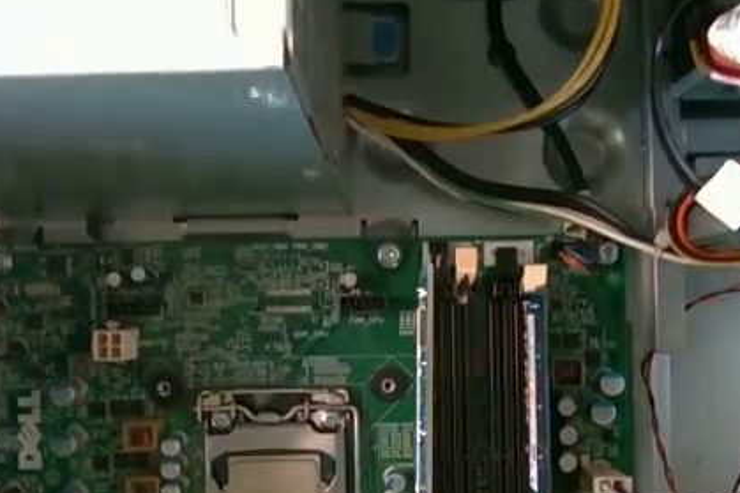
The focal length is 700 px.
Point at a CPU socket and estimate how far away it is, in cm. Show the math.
Pixel: (276, 485)
Edge pixels: (207, 491), (348, 491)
Size in pixels = 348 - 207 = 141 px
Physical size ≈ 4.6 cm
Distance from the camera = focal length · physical size / size in pixels = 700 · 4.6 / 141 = 22.8 cm
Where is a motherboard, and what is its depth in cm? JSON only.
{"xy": [170, 442], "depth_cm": 22.7}
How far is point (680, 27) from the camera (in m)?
0.217
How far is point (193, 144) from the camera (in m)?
0.138
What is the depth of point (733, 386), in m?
0.249
